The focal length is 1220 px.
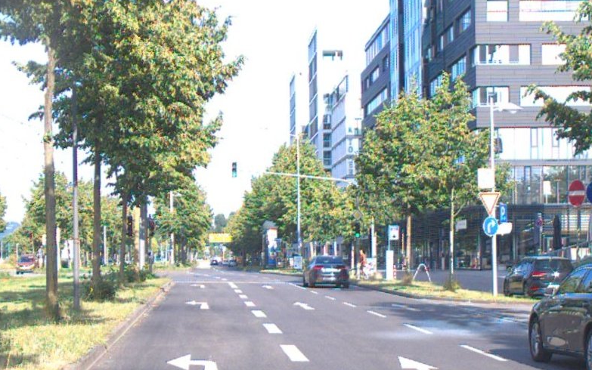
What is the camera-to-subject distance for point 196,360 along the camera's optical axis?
56.7 ft

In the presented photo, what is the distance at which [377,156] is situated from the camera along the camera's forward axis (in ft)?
177

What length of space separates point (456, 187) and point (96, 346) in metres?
29.5

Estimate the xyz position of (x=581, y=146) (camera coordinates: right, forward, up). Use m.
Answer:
(5.79, 25.32, 0.74)

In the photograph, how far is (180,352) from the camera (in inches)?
739

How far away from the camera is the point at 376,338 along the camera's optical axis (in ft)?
72.1

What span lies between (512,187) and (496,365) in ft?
93.0

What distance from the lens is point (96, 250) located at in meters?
33.5

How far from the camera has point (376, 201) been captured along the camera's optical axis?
63.0 metres

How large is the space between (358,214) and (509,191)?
76.5 feet

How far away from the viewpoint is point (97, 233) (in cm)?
3352

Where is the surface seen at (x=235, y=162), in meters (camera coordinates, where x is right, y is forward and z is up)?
(-3.35, 67.55, 1.17)

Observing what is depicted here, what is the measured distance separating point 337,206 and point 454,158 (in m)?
29.3

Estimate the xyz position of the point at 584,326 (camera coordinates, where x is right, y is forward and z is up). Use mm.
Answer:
(3702, 15911, -1752)

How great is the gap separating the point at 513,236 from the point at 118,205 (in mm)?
14310

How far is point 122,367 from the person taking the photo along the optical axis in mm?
16097

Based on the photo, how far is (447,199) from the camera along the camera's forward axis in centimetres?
4517

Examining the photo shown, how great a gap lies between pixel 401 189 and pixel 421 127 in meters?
9.39
